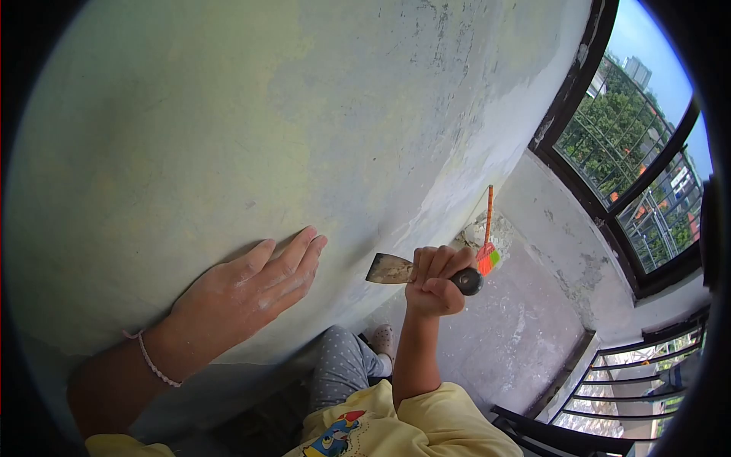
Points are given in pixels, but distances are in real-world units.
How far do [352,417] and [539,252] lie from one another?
1491 mm

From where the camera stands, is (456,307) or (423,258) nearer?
(456,307)

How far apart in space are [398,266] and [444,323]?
3.151 ft

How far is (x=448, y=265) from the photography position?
26.8 centimetres

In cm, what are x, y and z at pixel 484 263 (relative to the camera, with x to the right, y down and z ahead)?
(67.0, 16.1, 114.9)

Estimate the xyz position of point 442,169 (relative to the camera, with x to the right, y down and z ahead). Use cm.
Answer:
(12.3, -9.9, 33.4)

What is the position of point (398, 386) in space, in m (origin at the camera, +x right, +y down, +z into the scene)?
(0.066, 0.273, 0.353)

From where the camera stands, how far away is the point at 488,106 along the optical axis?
0.272 metres

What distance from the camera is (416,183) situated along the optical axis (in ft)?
1.040

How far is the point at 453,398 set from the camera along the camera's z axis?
30.1 cm

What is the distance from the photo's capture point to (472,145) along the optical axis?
0.343 m

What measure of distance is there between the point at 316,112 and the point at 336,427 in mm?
415

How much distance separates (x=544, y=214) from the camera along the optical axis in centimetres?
104.3

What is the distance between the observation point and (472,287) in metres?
0.246

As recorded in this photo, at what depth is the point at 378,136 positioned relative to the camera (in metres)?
0.183

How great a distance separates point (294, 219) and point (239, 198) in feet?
0.214

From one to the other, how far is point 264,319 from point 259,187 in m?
0.121

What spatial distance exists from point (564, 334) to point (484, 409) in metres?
0.711

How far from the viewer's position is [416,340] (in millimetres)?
306
